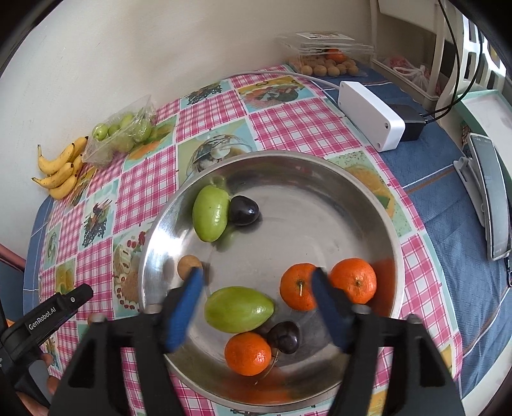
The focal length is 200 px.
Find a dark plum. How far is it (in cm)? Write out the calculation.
Location: (244, 211)
Endpoints: (228, 210), (259, 210)
Size in pixels = 259 - 228 = 31 px
Actual size ≈ 2.8 cm
Distance = focal length · actual size / size in pixels = 200 · 2.8 / 31 = 18.1 cm
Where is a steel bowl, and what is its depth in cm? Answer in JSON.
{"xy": [320, 217], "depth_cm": 17.9}
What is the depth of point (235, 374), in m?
0.128
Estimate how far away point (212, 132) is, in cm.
27.0
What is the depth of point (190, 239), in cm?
19.9
